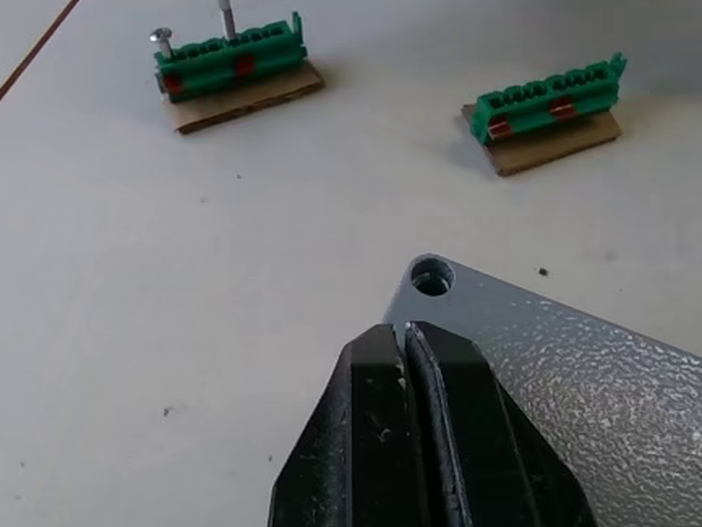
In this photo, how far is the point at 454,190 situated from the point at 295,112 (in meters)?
0.059

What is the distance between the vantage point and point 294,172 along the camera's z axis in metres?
0.197

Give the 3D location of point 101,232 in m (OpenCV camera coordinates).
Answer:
(-0.073, -0.009, 0.184)

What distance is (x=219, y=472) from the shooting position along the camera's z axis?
0.480 feet

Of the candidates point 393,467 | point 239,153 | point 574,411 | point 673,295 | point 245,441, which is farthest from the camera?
point 239,153

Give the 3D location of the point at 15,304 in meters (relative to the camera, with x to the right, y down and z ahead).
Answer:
(-0.091, 0.011, 0.171)

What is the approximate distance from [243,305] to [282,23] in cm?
9.6

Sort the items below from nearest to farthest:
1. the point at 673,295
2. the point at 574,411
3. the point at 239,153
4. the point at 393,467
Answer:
the point at 393,467, the point at 574,411, the point at 673,295, the point at 239,153

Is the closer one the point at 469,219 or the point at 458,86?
the point at 469,219

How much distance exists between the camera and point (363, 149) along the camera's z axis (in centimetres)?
20.2

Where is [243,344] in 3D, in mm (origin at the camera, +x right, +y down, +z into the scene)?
(-28, 21, 164)

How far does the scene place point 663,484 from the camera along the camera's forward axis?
9.4 cm

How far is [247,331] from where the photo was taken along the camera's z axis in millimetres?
166

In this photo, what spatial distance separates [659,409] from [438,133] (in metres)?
0.125

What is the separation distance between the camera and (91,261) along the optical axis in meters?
0.178

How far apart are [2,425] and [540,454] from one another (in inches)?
5.30

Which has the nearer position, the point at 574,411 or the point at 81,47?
the point at 574,411

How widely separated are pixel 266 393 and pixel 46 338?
6.1 centimetres

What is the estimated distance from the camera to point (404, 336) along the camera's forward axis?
109 mm

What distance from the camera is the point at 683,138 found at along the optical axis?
0.203m

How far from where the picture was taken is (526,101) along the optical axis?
19.0 cm

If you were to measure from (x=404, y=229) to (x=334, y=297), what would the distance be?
0.030 metres

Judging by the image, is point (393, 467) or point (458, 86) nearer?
point (393, 467)
